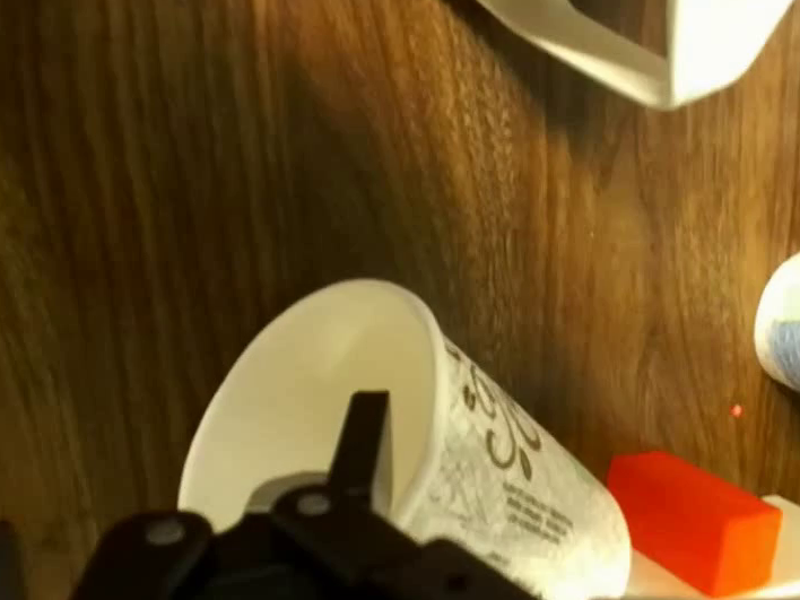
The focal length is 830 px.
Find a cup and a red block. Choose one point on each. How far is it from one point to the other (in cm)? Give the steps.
Cup: at (485, 485), depth: about 18.5 cm
Red block: at (701, 524), depth: about 28.6 cm
Difference across the image: about 8.5 cm
Depth difference = 28.6 - 18.5 = 10.1 cm
Straight-line distance = sqrt(difference across the image^2 + depth difference^2) = sqrt(8.5^2 + 10.1^2) = 13.2 cm
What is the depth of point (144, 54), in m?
0.205
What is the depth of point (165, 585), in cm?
9.7
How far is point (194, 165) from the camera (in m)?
0.218
